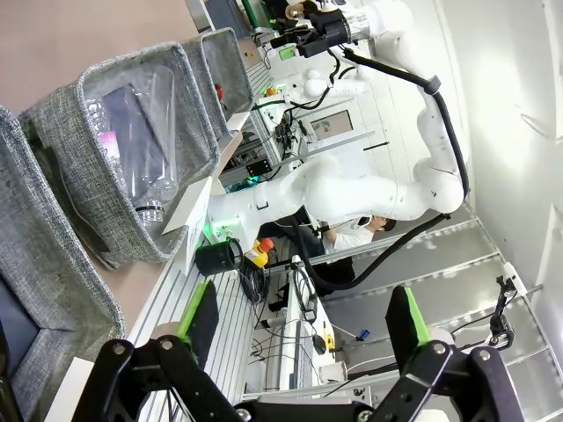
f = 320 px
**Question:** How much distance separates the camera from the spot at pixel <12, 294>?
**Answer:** 208 mm

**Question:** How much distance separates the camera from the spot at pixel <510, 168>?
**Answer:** 2323 mm

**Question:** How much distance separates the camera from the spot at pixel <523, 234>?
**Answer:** 2348 mm

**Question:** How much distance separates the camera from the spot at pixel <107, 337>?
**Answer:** 243 mm

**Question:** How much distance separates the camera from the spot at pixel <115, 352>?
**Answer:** 89 mm

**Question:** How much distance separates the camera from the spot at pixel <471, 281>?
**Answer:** 2785 mm

